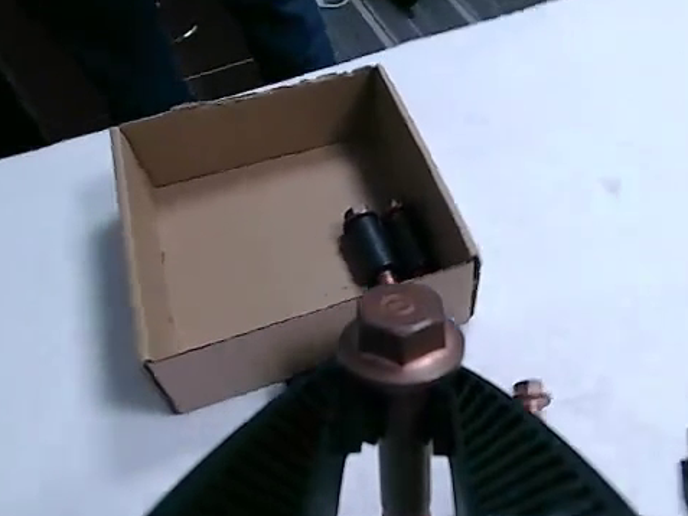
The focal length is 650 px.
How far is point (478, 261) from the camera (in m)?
0.31
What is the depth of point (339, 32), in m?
1.77
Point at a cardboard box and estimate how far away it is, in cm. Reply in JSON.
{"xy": [237, 188], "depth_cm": 40.8}
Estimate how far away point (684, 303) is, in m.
0.35
